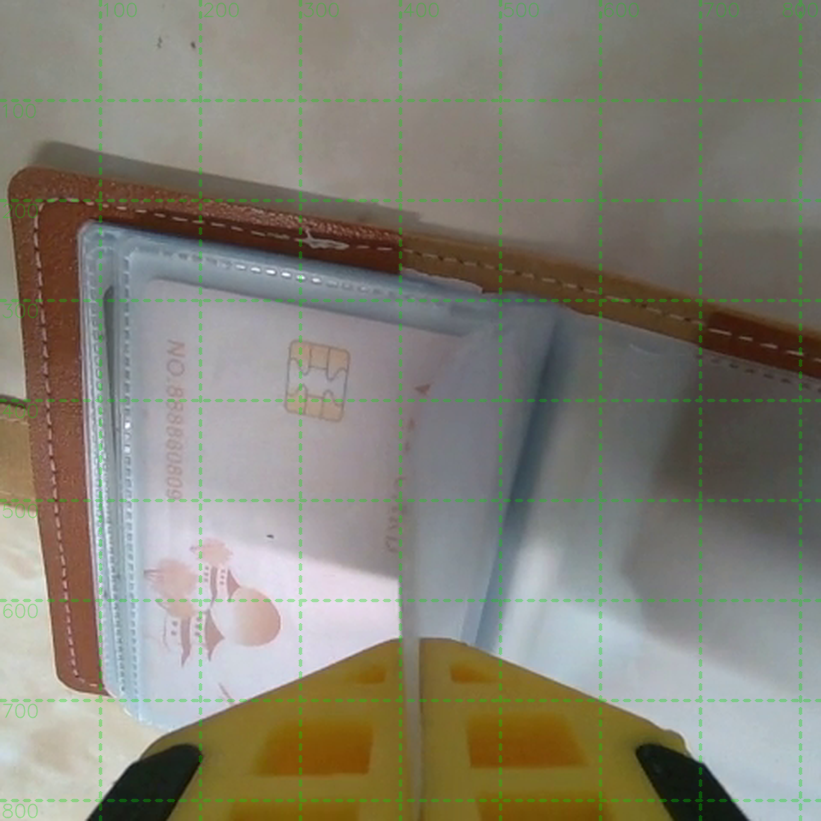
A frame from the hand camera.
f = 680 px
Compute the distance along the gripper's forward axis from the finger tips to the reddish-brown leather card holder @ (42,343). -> 33 mm
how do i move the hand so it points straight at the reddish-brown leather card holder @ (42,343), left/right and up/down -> 60 mm left; 37 mm up
